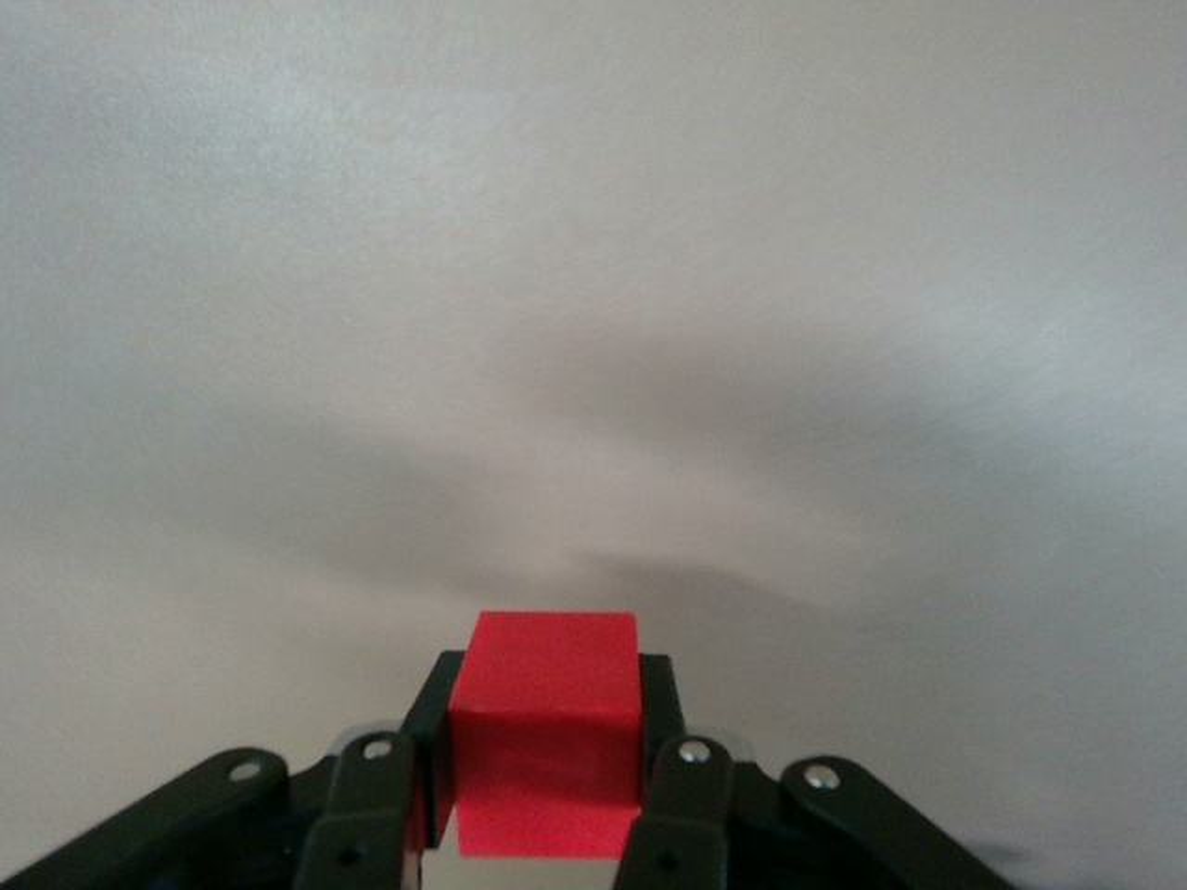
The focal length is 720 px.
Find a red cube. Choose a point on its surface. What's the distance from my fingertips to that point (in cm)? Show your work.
Where the fingertips would meet: at (554, 724), depth ≈ 16.4 cm
Red cube: at (546, 705), depth ≈ 12.6 cm
Forward = object depth - fingertip depth = 12.6 - 16.4 = -3.8 cm
Right of the fingertips ≈ 0.1 cm
Down from the fingertips ≈ -1.8 cm
Distance = sqrt(forward^2 + right^2 + down^2) = sqrt((-3.8)^2 + 0.1^2 + (-1.8)^2) = 4.2 cm
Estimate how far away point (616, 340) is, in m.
0.194
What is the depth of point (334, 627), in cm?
21.9
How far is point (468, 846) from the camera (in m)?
0.135
